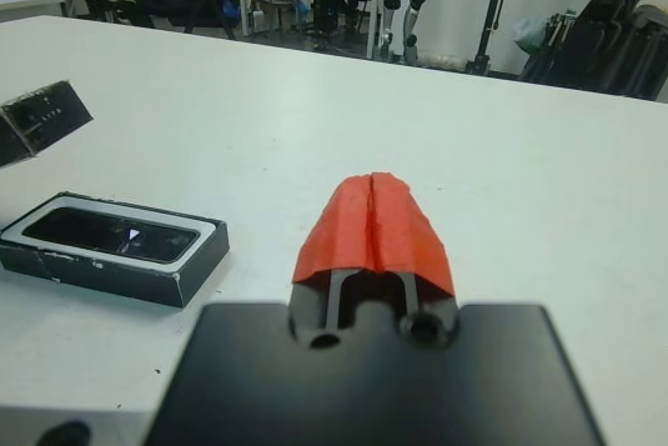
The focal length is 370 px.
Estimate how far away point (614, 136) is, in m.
0.448
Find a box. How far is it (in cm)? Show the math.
Location: (129, 250)
Opposite edges: (4, 228), (215, 267)
Size in pixels = √((215 − 4)² + (267 − 228)²) = 215 px
Physical size ≈ 10.9 cm
Depth = focal length × physical size ÷ size in pixels = 370 × 10.9 ÷ 215 = 18.8 cm
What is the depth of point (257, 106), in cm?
41.9
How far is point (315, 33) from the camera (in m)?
3.264
